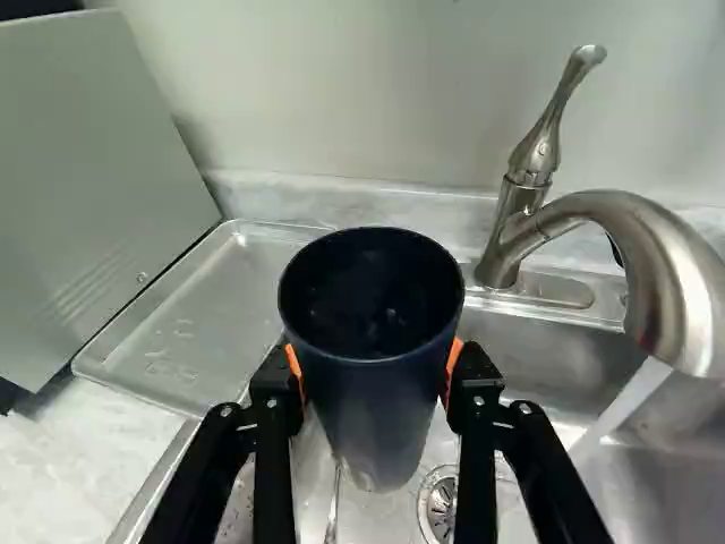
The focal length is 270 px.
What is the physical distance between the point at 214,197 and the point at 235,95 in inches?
7.51

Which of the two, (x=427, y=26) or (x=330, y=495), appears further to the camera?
(x=330, y=495)

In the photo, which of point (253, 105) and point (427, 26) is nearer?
point (427, 26)

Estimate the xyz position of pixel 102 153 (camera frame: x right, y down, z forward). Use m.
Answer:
(-0.320, -0.153, 0.312)

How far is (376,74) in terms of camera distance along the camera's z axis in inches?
13.80

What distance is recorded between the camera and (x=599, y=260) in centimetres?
41.5

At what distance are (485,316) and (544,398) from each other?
0.665ft

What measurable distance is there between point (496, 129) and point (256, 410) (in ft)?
1.364

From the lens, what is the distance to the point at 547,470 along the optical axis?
0.307 feet

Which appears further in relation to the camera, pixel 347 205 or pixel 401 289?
pixel 347 205

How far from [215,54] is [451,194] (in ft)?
1.289

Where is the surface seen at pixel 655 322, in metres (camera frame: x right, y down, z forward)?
(0.143, 0.020, 0.134)

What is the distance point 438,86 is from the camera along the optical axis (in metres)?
0.343

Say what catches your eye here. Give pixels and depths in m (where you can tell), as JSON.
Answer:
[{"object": "drain", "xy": [443, 507], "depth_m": 0.401}, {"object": "dark cup", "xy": [372, 374]}, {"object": "tray", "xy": [214, 312], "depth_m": 0.395}, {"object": "faucet", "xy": [668, 266], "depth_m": 0.136}]

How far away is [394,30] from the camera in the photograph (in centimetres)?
31.5

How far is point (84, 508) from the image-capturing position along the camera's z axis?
236 millimetres

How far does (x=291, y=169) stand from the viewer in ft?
1.565

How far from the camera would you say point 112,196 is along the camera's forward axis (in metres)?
0.331
